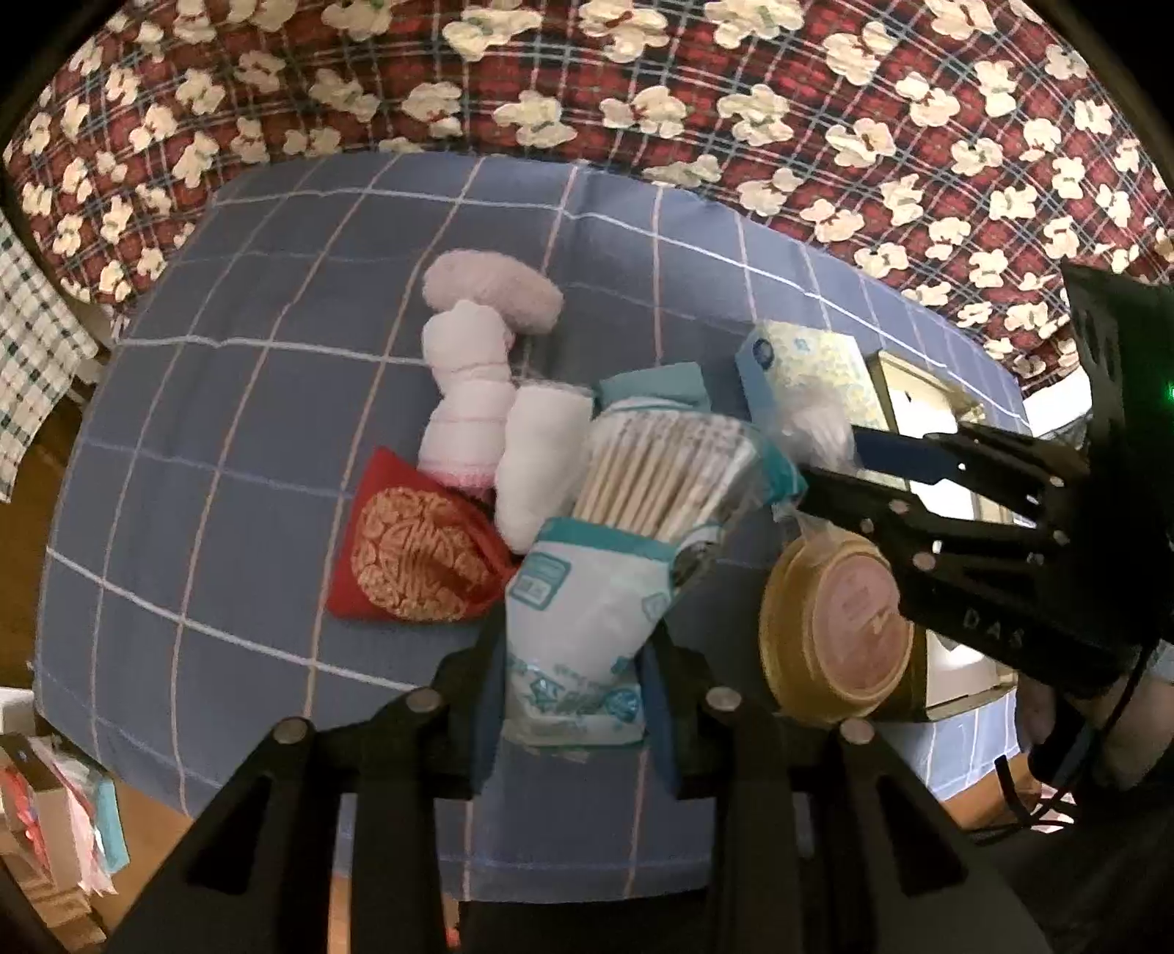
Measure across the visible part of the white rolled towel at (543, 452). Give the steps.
Physical size: about 8.1 cm
Endpoints: (522, 554), (559, 383)
Size in the image = sqrt((559 - 522)^2 + (554 - 383)^2) = 175 px
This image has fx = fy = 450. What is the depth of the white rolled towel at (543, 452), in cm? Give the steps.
Depth = focal length * physical size / size in the image = 450 * 8.1 / 175 = 20.8 cm
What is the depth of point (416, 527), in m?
0.189
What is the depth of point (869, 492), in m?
0.123
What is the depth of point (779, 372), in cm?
25.0
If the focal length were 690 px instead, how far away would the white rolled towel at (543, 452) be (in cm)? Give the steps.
Depth = focal length * physical size / size in the image = 690 * 8.1 / 175 = 31.9 cm
